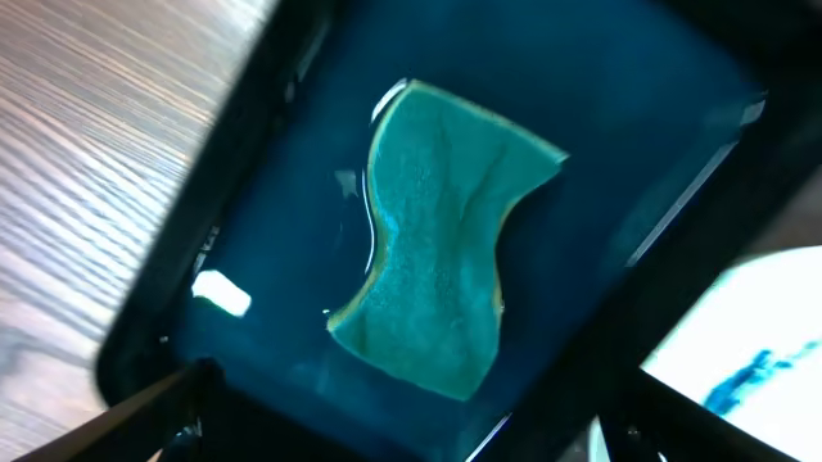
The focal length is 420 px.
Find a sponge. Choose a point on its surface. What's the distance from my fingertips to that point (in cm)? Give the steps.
Where the fingertips would meet: at (407, 379), depth ≈ 9.5 cm
Sponge: at (457, 162), depth ≈ 15.7 cm
Forward = object depth − fingertip depth = 15.7 − 9.5 = 6.2 cm
Right of the fingertips ≈ 1.8 cm
Down from the fingertips ≈ -6.0 cm
Straight-line distance = √(forward² + right² + down²) = √(6.2² + 1.8² + (-6.0)²) = 8.8 cm
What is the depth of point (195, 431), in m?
0.085
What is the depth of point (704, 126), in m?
0.181
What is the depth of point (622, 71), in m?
0.177
